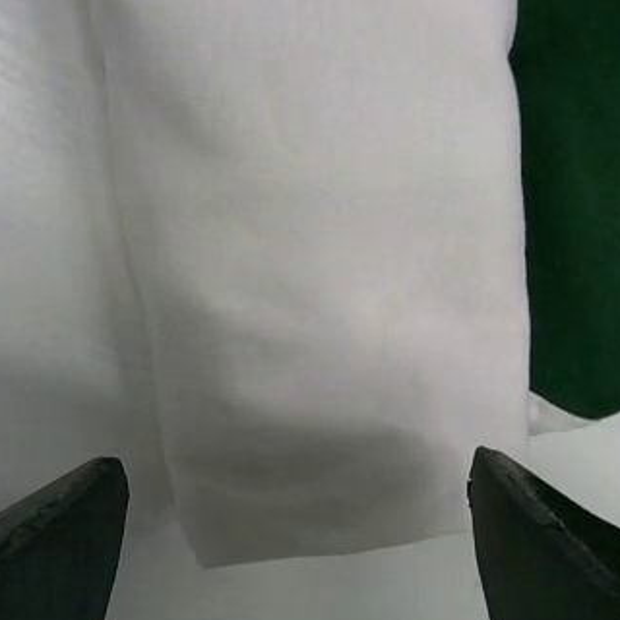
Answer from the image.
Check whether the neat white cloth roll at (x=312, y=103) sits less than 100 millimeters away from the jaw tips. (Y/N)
Y.
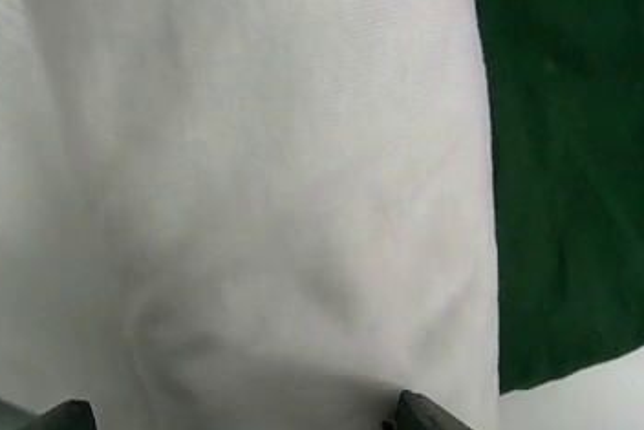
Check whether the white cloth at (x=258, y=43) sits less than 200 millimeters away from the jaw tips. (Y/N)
Y.
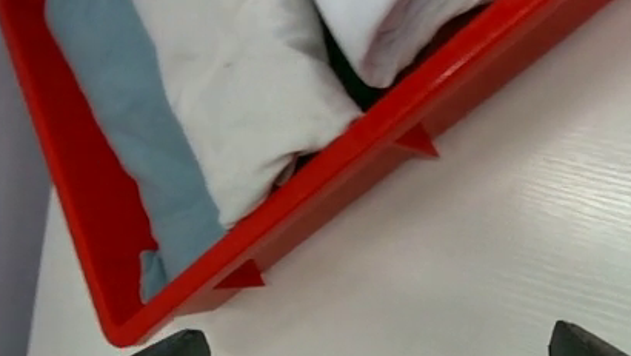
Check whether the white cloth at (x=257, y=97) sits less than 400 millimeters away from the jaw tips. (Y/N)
Y.
